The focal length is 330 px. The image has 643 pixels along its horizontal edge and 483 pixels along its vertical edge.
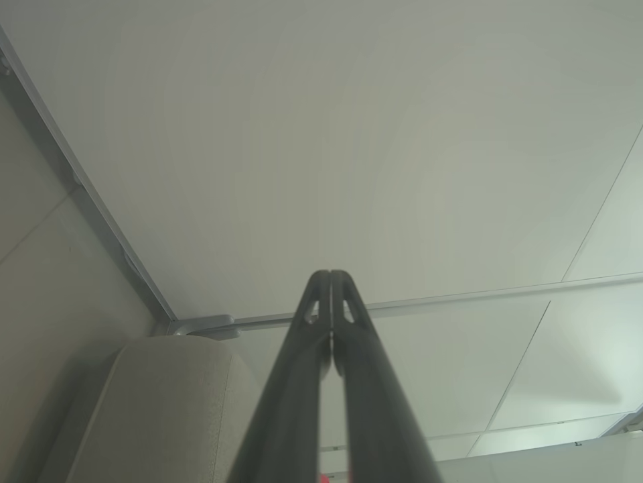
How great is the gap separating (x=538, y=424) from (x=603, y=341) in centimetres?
61.6

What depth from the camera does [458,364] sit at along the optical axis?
1069mm

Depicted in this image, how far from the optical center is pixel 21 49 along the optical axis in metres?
0.477

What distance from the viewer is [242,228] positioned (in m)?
0.739

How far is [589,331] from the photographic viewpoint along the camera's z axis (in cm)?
95.3

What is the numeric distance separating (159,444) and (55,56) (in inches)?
23.66

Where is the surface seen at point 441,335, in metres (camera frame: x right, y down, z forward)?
(0.350, 0.276, 0.957)

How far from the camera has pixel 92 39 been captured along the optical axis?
473 millimetres

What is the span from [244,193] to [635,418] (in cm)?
193.6

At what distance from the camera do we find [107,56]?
490 millimetres

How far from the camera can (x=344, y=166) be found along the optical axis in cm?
62.9

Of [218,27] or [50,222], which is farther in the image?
[50,222]

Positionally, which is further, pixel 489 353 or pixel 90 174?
pixel 489 353

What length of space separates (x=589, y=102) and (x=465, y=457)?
62.35 inches

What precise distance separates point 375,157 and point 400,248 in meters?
0.254

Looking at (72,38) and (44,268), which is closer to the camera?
(72,38)

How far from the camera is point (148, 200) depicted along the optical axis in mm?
681

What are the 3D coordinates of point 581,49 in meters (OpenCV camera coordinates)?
(0.406, -0.299, 0.473)

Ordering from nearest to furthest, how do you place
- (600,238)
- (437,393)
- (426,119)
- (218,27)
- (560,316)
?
1. (218,27)
2. (426,119)
3. (600,238)
4. (560,316)
5. (437,393)

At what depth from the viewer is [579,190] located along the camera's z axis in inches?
25.83

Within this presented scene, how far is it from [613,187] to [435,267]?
0.412m

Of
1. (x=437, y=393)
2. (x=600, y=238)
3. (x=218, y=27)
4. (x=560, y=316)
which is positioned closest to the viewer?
(x=218, y=27)

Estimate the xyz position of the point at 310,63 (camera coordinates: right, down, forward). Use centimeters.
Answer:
(-1.7, -27.5, 49.9)
